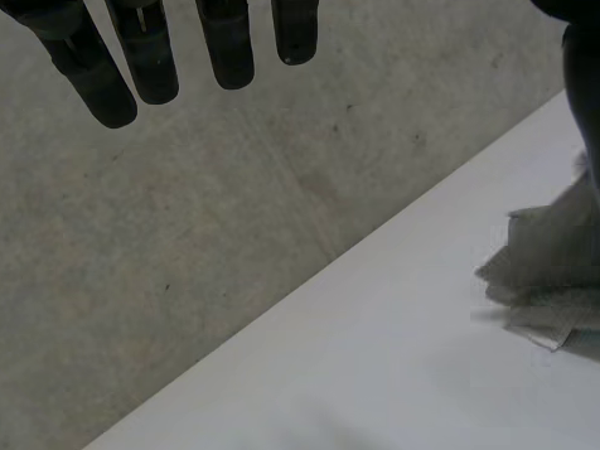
Input: By what amount is pixel (435, 145) deeper than pixel (149, 178)?
Output: 6.3 inches
Input: Who is nearer to the camera, pixel (213, 80) or pixel (218, 381)?
Output: Pixel (218, 381)
Input: Length of the straight line joining pixel (213, 80) and pixel (235, 276)?
Output: 9.9 inches
Input: Taking pixel (279, 430) as the closer one, how much farther is pixel (235, 276)?
Output: 10.2 inches
Input: What is the Euclidean distance between pixel (149, 178) and pixel (435, 145)?
Output: 16.8 inches
Input: Can you tell how far pixel (299, 165) is from the camera?
Output: 26.6 inches
